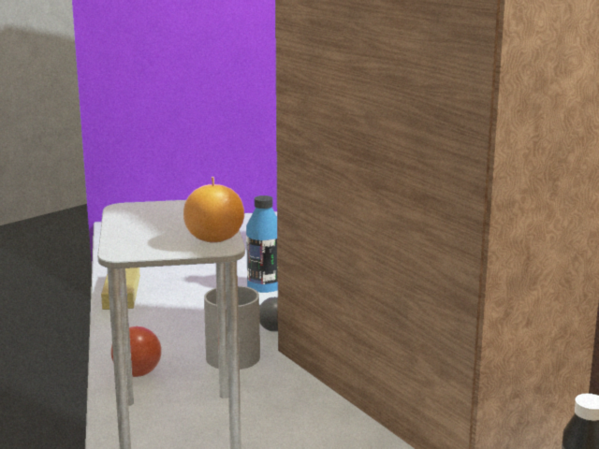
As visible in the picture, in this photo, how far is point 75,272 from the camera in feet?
13.18

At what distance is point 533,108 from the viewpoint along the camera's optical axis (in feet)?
3.07

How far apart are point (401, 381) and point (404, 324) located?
74 mm

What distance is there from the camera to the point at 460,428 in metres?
1.04

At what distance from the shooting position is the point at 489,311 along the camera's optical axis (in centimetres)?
98.2

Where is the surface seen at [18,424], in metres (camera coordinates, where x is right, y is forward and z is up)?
(-0.835, 2.863, -0.593)

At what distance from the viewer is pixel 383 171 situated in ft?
3.52

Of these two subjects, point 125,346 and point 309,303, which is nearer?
point 125,346

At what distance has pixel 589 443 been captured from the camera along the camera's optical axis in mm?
959

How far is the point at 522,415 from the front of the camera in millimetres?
1058

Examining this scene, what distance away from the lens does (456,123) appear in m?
0.96

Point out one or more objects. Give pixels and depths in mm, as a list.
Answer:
- bottle [262,246]: 1532 mm

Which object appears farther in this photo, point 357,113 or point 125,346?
point 125,346

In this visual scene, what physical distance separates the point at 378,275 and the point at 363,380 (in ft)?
0.49

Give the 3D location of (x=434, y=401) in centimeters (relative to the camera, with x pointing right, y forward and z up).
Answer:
(15.0, 106.9, -19.7)

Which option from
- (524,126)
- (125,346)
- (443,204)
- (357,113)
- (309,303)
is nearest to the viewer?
(524,126)

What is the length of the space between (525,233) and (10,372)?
253.6 centimetres

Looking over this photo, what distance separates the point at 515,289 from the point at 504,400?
129mm
